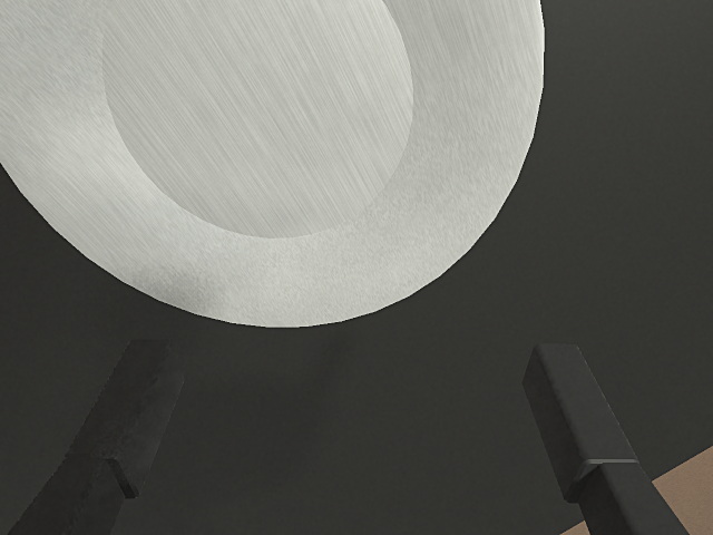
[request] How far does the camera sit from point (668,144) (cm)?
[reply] Estimated at 20.9 centimetres.
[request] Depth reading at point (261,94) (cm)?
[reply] Roughly 19.5 centimetres.
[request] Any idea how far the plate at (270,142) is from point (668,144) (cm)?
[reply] Around 17.9 centimetres, point to point.
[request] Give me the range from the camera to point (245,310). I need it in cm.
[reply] It's 24.8 centimetres away.
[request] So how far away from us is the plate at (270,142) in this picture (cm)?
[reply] About 20.7 centimetres.
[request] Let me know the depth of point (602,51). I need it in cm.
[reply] I'd estimate 18.7 centimetres.
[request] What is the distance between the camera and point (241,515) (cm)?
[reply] Close to 40.9 centimetres.
